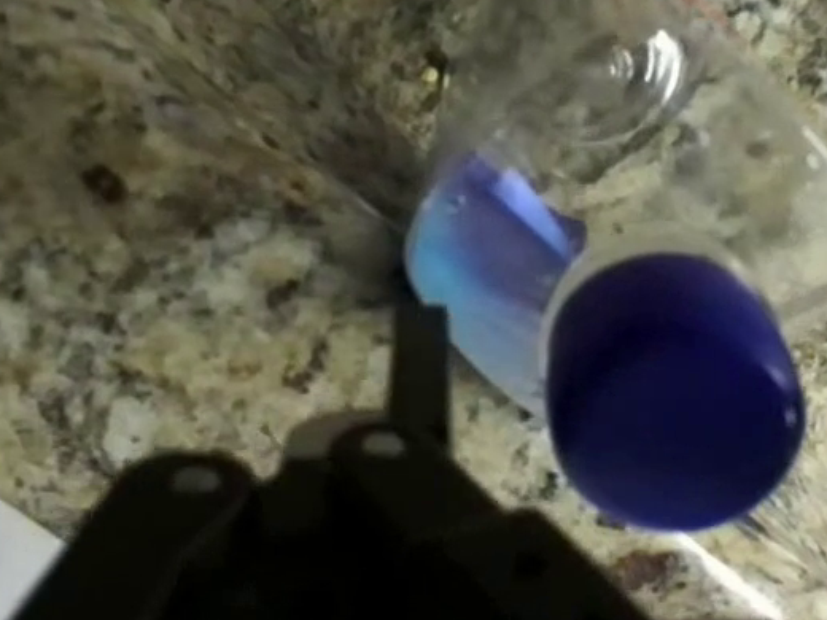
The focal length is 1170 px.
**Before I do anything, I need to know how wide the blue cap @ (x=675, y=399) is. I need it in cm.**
2.9 cm

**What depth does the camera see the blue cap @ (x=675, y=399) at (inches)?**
5.2 in

